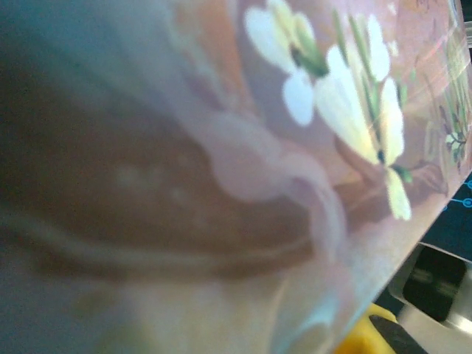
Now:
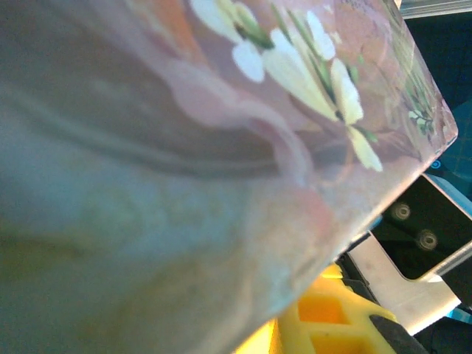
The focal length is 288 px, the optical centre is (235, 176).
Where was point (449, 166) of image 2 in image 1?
out of view
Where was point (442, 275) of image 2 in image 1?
out of view
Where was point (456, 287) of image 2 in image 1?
out of view
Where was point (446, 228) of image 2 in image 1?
out of view
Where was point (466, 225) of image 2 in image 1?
out of view
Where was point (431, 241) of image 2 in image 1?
out of view
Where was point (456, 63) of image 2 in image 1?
out of view
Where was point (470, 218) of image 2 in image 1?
out of view
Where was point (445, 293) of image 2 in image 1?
out of view
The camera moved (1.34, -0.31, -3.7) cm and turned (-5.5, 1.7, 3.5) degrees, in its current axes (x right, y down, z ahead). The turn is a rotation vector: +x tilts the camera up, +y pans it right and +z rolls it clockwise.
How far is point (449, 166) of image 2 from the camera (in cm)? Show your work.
Match in image 1: out of view, so can't triangulate
Depth by eye: about 59.0 cm
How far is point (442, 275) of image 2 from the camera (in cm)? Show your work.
Match in image 1: out of view, so can't triangulate
Depth by eye: about 12.9 cm
